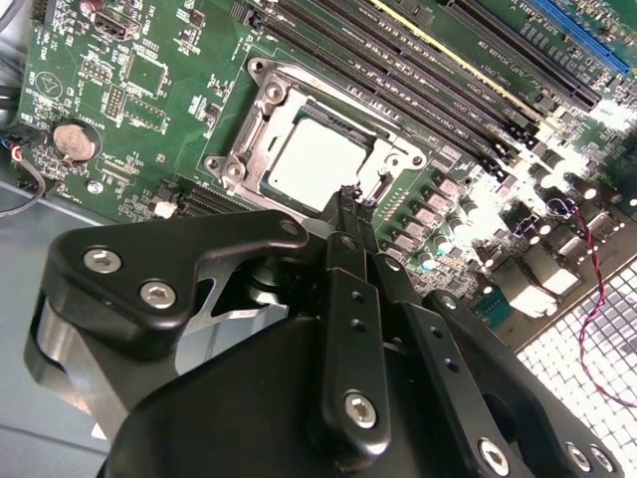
**Question:** what is distance of the cpu cover seen at (392, 149) to the camera
No need to be exact.
**Answer:** From where the picture was taken, the cpu cover seen at (392, 149) is about 20 centimeters away.

**Question:** Length of the straight line joining the surface at (315, 270) and the surface at (173, 110)? No need to be exact.
**Answer:** The 3D distance between the surface at (315, 270) and the surface at (173, 110) comes to 13 centimeters.

**Question:** Is the surface at (348, 136) farther from the camera than the surface at (315, 270)? True or false?
**Answer:** true

**Question:** More than 40 centimeters between the camera and the surface at (464, 63)? True or false?
**Answer:** false

